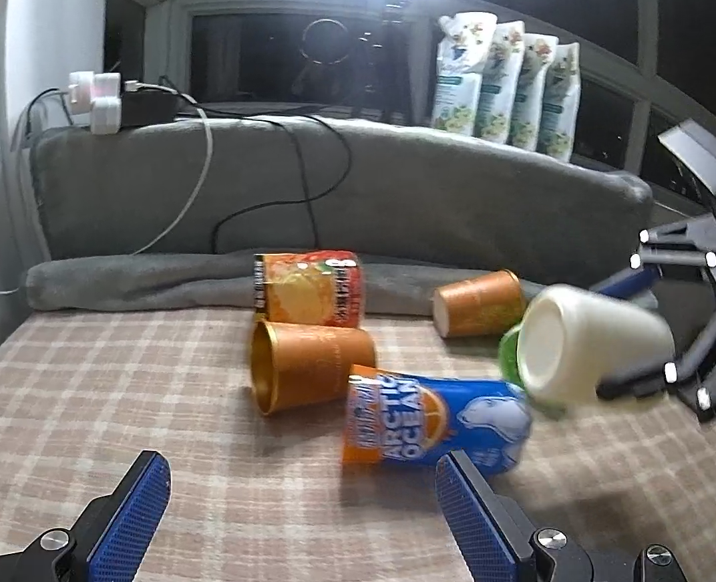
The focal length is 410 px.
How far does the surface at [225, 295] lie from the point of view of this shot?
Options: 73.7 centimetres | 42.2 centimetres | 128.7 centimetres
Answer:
42.2 centimetres
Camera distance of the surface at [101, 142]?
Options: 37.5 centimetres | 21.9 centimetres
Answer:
37.5 centimetres
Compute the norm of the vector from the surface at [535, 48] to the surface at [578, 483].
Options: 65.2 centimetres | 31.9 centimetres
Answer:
65.2 centimetres
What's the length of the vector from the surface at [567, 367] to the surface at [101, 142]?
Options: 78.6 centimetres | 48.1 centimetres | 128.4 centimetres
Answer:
48.1 centimetres
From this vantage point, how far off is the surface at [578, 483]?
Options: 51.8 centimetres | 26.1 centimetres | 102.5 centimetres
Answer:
26.1 centimetres
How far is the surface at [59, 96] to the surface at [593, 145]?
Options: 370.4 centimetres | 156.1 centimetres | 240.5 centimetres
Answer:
156.1 centimetres
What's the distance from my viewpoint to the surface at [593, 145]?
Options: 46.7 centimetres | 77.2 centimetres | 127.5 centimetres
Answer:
127.5 centimetres
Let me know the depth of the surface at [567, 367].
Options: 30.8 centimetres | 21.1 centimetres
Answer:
21.1 centimetres
